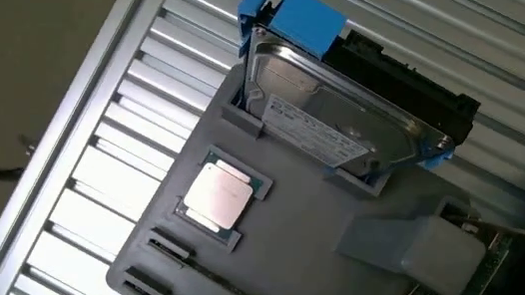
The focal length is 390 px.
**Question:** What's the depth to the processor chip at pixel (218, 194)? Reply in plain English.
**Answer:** Around 29.5 centimetres.

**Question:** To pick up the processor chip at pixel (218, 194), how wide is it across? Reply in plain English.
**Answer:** roughly 4.3 centimetres

